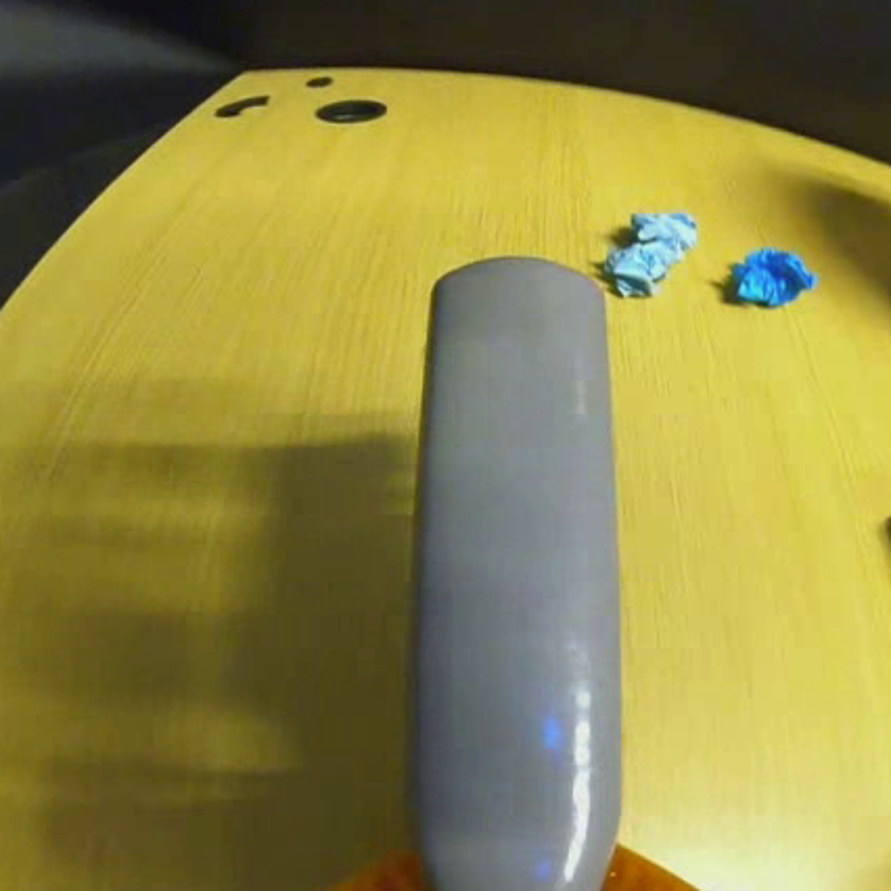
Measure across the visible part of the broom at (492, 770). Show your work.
Actual size ≈ 3.3 cm
Endpoints: (410, 770), (620, 770)
Size in the image = 620 − 410 = 210 px
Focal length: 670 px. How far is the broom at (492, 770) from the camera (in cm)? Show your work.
Distance from the camera = focal length × actual size / size in the image = 670 × 3.3 / 210 = 10.5 cm
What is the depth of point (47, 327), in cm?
26.7
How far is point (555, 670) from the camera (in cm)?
10.1
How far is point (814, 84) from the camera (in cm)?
43.5
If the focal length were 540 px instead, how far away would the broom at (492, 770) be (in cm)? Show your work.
Distance from the camera = focal length × actual size / size in the image = 540 × 3.3 / 210 = 8.5 cm
